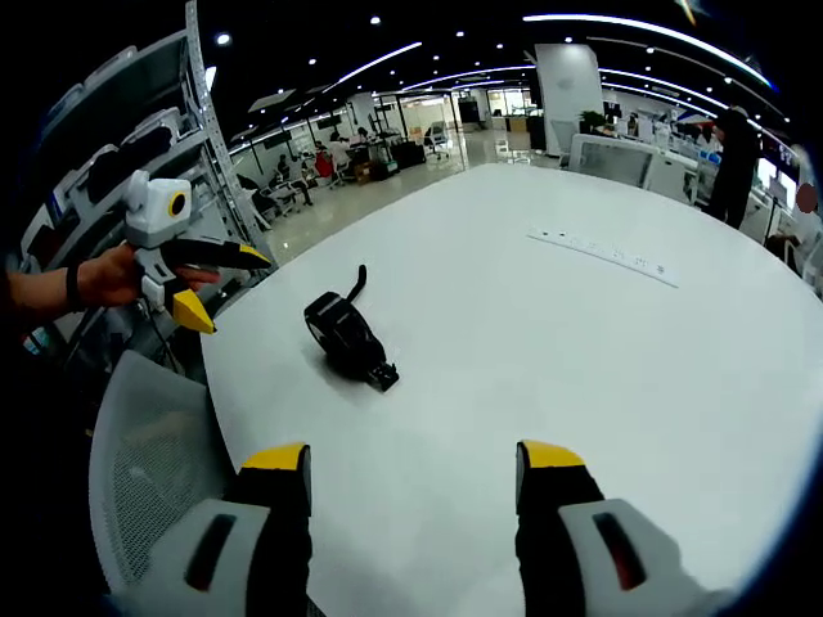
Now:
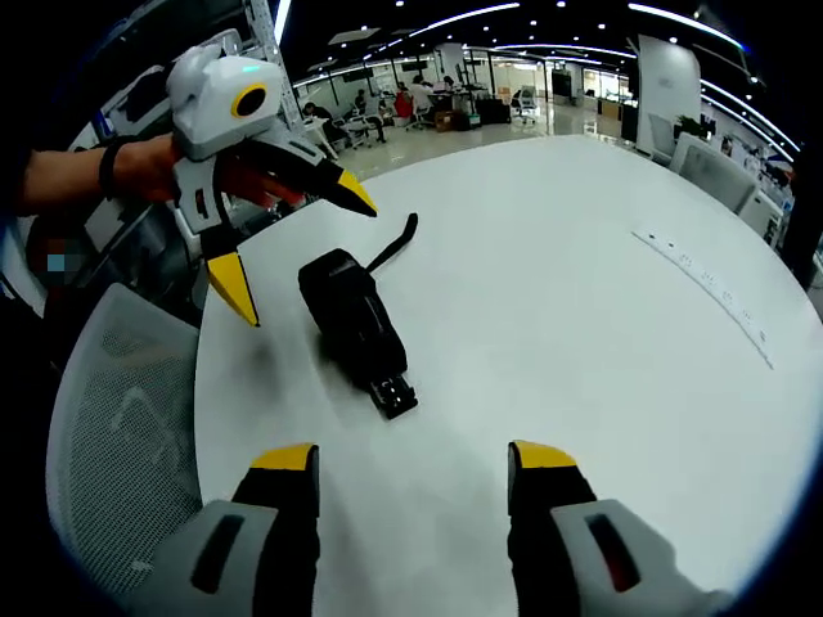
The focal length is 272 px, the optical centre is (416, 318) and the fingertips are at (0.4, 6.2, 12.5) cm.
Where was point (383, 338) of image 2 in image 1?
[368, 342]
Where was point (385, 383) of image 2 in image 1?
[375, 370]
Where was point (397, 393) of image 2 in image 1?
[385, 373]
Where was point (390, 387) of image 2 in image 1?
[379, 371]
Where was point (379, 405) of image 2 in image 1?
[375, 382]
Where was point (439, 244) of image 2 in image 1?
[386, 285]
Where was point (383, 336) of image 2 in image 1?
[368, 341]
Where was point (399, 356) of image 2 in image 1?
[381, 354]
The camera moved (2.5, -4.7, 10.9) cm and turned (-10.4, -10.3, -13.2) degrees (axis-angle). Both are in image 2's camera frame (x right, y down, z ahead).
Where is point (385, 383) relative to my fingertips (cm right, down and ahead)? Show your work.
Same point in image 1: (375, 370)
Lens distortion: small
Without the rotation = (375, 370) rotated by (10.4, 10.3, 13.2) degrees = (419, 315)
Shift in y = 315 - 383 = -68 px
Pixels from centre = 315 - 318 = -3 px
Depth = (focal length × move down - pixels from centre × move ahead) / shift = (272 × (-4.7) - (-3) × 10.9) / (-68) = (-1278.4 - (-32.7)) / (-68) = -1245.7 / (-68) = 18.3 cm
Right of the camera = (x - centre x) × depth / focal length = (385 - 416) × 18.3 / 272 = -2.1 cm
Down from the camera = (y - centre y) × depth / focal length = (383 - 318) × 18.3 / 272 = 4.4 cm
Offset = (right, down, depth) - fingertips = (-2.1, 4.4, 18.3) - (0.4, 6.2, 12.5) = (-2.5, -1.8, 5.8) cm
Between the fingers? no
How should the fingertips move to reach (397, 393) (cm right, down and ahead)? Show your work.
Same point in image 1: (385, 373)
Lens distortion: small
Without the rotation = (385, 373) rotated by (10.4, 10.3, 13.2) degrees = (428, 320)
Shift in y = 320 - 393 = -73 px
Pixels from centre = 320 - 318 = 2 px
Depth = (focal length × move down - pixels from centre × move ahead) / shift = (272 × (-4.7) - 2 × 10.9) / (-73) = (-1278.4 - 21.8) / (-73) = -1300.2 / (-73) = 17.8 cm
Right of the camera ≈ -1.2 cm
Down from the camera ≈ 5.1 cm
Offset = (right, down, depth) - fingertips = (-1.2, 5.1, 17.8) - (0.4, 6.2, 12.5) = (-1.6, -1.1, 5.3) cm
Between the fingers? no
